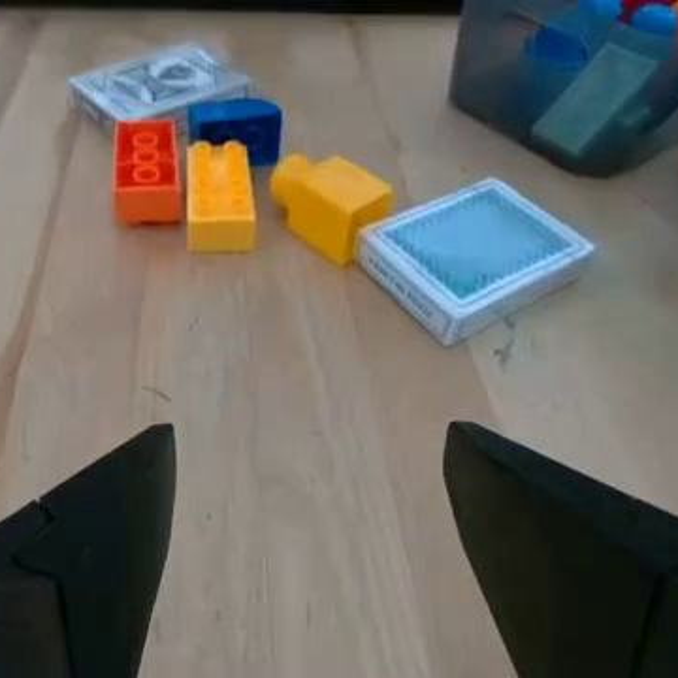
Input: If the blue-backed card deck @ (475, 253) slid a bit leftward in the camera's view, would the room between it and the gripper become larger or smaller?
Output: smaller
Input: With a barrier placed midway between the yellow brick @ (219, 196) and the blue-backed card deck, which side of it in the image, left or right, would the arm reach to grab the blue-backed card deck?
Output: right
Input: If the photo is trimmed a little at a time from the bottom, which of the blue-backed card deck or the small blue brick @ (236, 119) gets cut off first?
Output: the blue-backed card deck
